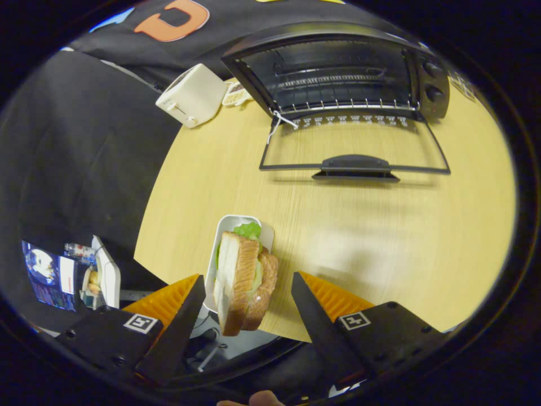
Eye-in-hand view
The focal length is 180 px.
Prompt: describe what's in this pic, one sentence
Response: A wide-angle view of a gripper with black and orange fingers in front of a sandwich in a white dish on a pale wood-look table, with an open black toaster oven and a cream boxy item further back.

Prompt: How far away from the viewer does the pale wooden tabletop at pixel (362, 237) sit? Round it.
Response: I'd estimate 20 centimeters.

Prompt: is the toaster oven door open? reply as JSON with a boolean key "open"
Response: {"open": true}

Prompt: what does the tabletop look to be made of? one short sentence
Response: It looks like light wood or a wood-effect laminate.

